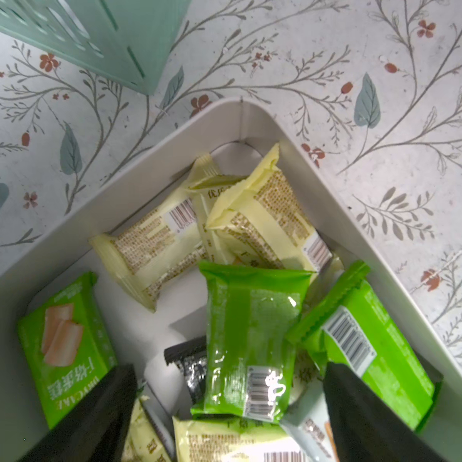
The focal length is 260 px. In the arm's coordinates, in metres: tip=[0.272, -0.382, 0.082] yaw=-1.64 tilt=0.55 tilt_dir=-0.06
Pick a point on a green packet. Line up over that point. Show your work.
Green packet: at (250, 320)
Spot straight below the gripper: (226, 347)
Error right in the picture ≈ 0.012 m
Error up in the picture ≈ 0.013 m
Picture right, in the arm's axes = (cos(yaw), sin(yaw)) = (cos(-1.64), sin(-1.64)) = (-0.069, -0.998)
Picture up, in the arm's axes = (-sin(yaw), cos(yaw)) = (0.998, -0.069)
Move = error right · picture right + error up · picture up = 0.012 · (-0.069, -0.998) + 0.013 · (0.998, -0.069) = (0.012, -0.013) m
Goal = tip + move = (0.272, -0.382) + (0.012, -0.013) = (0.284, -0.395) m
Length of the move = √(0.012² + (-0.013)²) = 0.018 m
Lined up before moving (within 0.02 m)? 0.018 < 0.02, so yes
